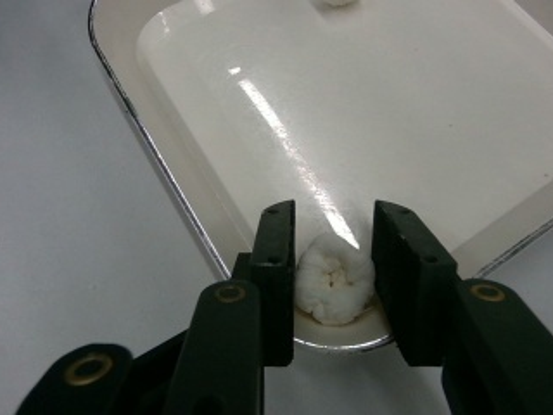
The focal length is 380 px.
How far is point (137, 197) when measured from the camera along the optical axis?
12.5 centimetres

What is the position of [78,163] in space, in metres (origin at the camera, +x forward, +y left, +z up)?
(0.132, 0.067, 0.015)

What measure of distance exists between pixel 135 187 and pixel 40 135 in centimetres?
4.2

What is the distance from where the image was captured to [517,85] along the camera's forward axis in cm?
12.5

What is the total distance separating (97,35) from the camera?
12.8 cm

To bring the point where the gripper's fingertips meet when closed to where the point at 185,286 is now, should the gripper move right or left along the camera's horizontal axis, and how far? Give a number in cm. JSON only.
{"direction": "left", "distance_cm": 4.3}

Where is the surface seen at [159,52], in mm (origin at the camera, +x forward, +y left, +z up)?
(142, 43, 57)

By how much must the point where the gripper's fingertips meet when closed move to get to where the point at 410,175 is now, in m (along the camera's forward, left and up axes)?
(0.006, -0.026, 0.017)

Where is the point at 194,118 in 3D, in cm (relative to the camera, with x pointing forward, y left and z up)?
(13.1, 2.8, 3.1)

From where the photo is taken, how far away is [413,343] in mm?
69

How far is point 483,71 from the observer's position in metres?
0.13

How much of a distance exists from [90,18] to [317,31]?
7.7 cm

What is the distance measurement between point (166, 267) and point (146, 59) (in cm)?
7.8

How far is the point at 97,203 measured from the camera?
12.6 cm

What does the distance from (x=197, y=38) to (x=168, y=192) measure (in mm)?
61

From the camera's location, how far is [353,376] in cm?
10.3

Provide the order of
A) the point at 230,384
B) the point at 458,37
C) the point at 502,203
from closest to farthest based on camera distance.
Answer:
the point at 230,384 → the point at 502,203 → the point at 458,37

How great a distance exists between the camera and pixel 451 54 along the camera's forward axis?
13.1 centimetres

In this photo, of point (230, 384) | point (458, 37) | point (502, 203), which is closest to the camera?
point (230, 384)

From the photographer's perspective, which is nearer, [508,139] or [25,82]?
[508,139]

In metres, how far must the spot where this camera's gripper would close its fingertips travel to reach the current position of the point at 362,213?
0.01

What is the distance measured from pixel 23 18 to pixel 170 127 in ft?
0.27

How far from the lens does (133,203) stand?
125 mm

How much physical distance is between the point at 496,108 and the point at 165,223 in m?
0.12

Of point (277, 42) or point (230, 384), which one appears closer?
point (230, 384)

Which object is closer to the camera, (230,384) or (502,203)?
(230,384)

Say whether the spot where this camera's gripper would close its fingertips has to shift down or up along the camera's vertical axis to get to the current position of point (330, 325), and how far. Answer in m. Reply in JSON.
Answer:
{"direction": "down", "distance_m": 0.020}
